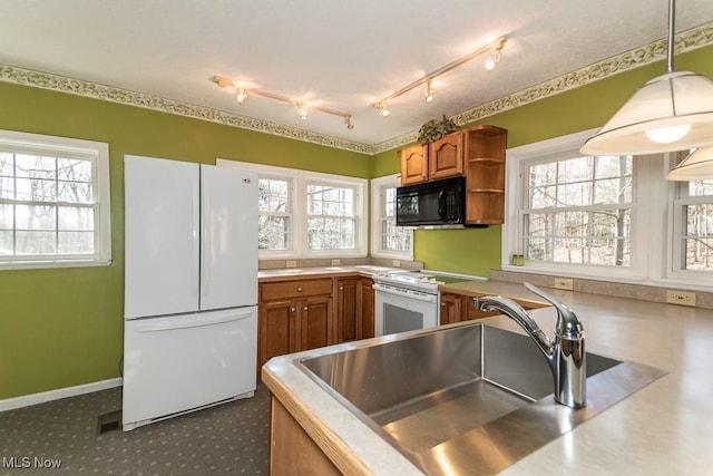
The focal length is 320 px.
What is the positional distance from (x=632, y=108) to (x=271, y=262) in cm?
319

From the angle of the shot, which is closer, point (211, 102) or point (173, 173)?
point (173, 173)

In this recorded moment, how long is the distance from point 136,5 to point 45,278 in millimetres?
2136

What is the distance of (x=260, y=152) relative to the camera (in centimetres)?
344

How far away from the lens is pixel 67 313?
8.45 feet

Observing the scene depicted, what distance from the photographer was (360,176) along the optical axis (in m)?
4.22

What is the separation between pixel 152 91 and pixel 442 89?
8.08 feet

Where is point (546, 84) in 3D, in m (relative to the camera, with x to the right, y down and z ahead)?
(1.48, -1.20, 2.52)

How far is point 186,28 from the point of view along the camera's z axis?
1889 millimetres

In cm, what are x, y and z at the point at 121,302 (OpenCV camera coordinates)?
(-202, 56, 279)

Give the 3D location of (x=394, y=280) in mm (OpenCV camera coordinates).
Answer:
(350, 386, 2943)

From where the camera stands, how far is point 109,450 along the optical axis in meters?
1.93

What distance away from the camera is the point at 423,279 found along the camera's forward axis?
2.84 meters

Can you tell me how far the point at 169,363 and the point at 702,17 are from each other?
3.84m

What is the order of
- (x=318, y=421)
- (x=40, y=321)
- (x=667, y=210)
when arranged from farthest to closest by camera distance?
1. (x=40, y=321)
2. (x=667, y=210)
3. (x=318, y=421)

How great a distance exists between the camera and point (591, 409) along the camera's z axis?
713 mm

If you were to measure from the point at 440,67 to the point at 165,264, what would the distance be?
2.37 m

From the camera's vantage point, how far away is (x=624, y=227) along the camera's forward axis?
225cm

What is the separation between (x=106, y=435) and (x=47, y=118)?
7.76 ft

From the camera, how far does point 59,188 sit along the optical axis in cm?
261

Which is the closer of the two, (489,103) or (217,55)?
(217,55)

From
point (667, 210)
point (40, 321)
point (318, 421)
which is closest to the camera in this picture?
point (318, 421)

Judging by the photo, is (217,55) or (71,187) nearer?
(217,55)
